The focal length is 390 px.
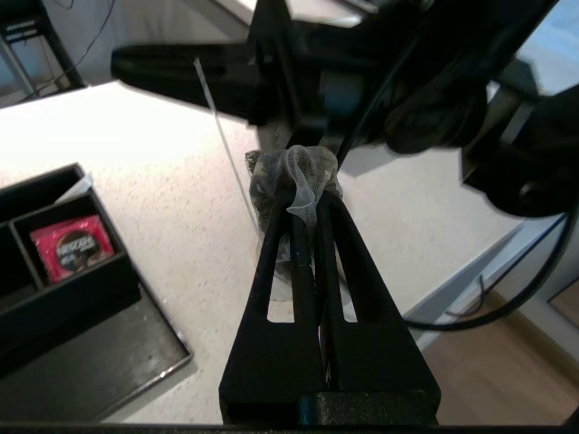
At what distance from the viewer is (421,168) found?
2.038ft

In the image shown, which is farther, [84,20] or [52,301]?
[84,20]

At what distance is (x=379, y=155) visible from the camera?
24.87 inches

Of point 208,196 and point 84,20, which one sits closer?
point 208,196

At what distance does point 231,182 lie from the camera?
1.822 ft

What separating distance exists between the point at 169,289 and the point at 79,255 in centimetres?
10.1

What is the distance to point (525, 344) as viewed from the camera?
1384mm

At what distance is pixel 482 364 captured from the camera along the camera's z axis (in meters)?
1.318

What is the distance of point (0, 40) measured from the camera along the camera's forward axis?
1.160 metres

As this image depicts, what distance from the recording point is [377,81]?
0.668ft

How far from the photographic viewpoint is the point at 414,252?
52.0 cm

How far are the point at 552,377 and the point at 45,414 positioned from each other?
4.978ft

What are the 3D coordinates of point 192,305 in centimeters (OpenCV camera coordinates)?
(-10.8, 9.8, 43.4)

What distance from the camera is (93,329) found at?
0.395m

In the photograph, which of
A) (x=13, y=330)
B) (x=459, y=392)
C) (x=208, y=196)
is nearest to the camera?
(x=13, y=330)

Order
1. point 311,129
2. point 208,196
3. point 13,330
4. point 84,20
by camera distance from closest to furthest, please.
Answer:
point 311,129, point 13,330, point 208,196, point 84,20

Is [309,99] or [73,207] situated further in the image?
[73,207]

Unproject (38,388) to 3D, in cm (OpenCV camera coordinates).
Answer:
(-23.3, 16.0, 35.5)

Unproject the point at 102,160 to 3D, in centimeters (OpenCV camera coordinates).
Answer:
(-26.4, -8.0, 55.0)

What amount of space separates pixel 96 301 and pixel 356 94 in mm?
342

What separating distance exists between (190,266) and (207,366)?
12.2 centimetres

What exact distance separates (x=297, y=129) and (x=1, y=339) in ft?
1.158

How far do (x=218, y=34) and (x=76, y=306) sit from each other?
0.928 meters
